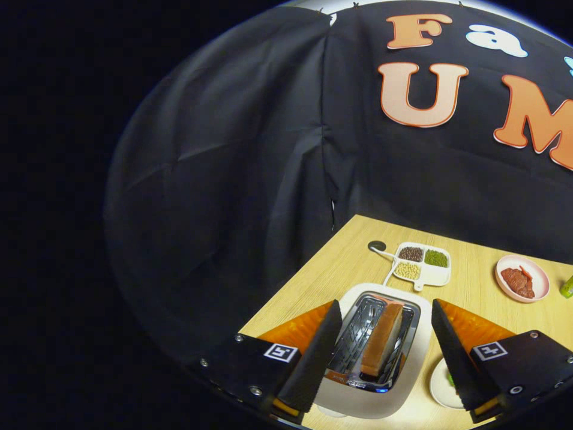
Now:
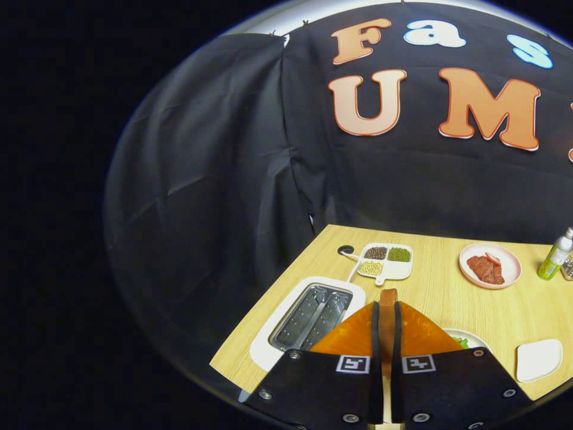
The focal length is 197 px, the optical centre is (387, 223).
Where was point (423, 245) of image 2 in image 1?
[458, 250]
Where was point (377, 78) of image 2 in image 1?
[435, 69]
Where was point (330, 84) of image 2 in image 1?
[381, 68]
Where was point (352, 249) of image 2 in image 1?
[384, 246]
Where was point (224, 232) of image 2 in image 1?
[236, 210]
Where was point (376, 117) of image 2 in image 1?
[428, 109]
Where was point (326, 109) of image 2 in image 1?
[369, 93]
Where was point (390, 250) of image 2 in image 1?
[427, 252]
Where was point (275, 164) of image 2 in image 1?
[304, 142]
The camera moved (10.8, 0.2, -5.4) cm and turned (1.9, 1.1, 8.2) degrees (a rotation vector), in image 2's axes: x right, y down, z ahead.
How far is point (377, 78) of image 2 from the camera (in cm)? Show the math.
Same point in image 1: (435, 69)
Lens distortion: too large to triangulate
Depth ~ 54.5 cm
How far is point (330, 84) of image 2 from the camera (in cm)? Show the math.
Same point in image 1: (381, 68)
Lens distortion: too large to triangulate
Depth ~ 61.3 cm
